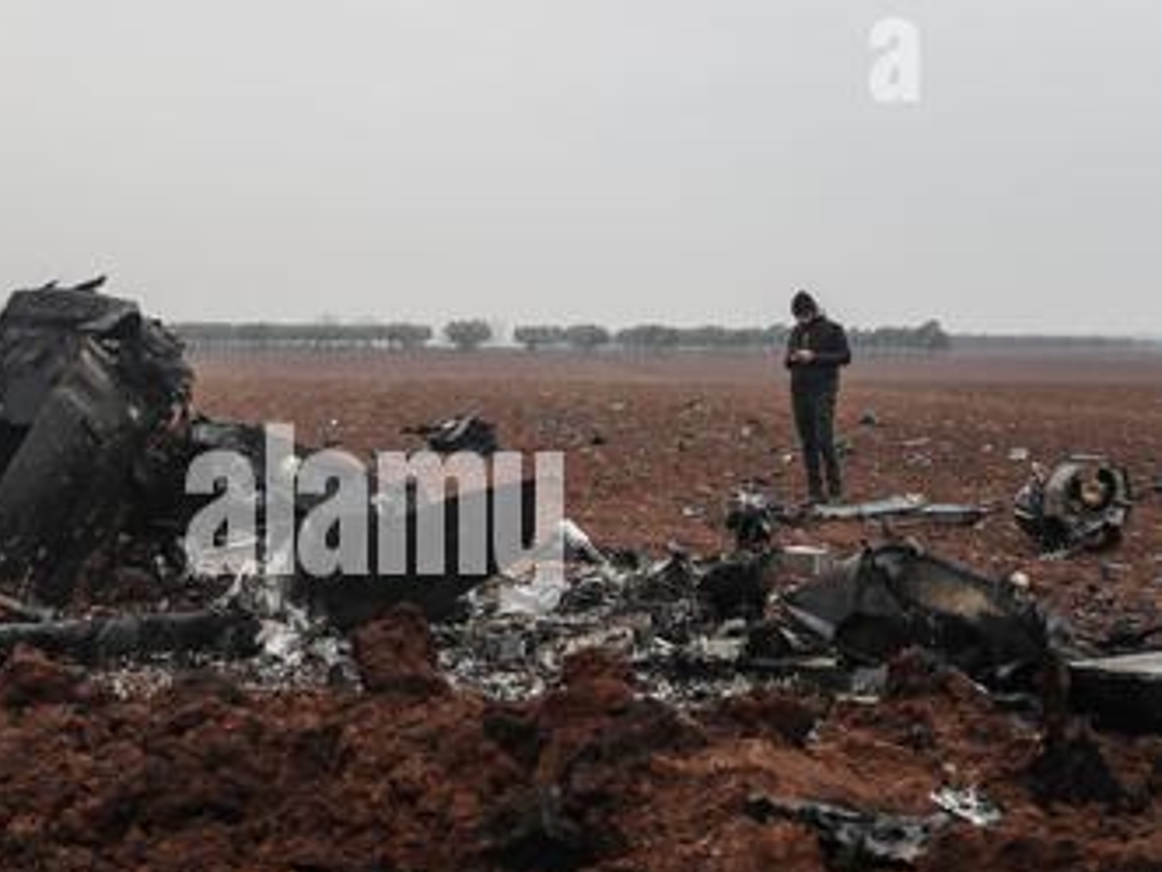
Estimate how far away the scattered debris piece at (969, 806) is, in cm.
523.6
